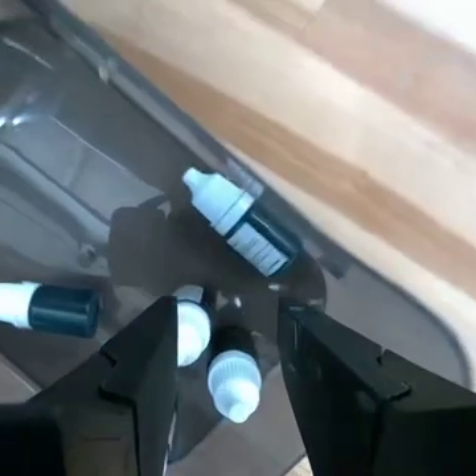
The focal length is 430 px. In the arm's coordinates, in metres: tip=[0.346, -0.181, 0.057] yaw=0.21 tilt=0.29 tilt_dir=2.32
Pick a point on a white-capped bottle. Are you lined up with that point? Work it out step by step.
White-capped bottle: pixel (233, 377)
Where the gripper would land: (241, 268)
Gap right in the image ~ -0.001 m
Gap up in the image ~ -0.028 m
Image right, in the arm's axes = (cos(yaw), sin(yaw)) = (cos(0.21), sin(0.21)) = (0.978, 0.208)
Image up, in the arm's axes = (-sin(yaw), cos(yaw)) = (-0.208, 0.978)
Move = gap right * image right + gap up * image up = -0.001 * (0.978, 0.208) + (-0.028) * (-0.208, 0.978) = (0.005, -0.028) m
Target = tip + move = (0.346, -0.181) + (0.005, -0.028) = (0.351, -0.209) m
Distance to move = sqrt(0.005**2 + (-0.028)**2) = 0.028 m
Lined up (within 0.02 m)? 0.028 >= 0.02, so no
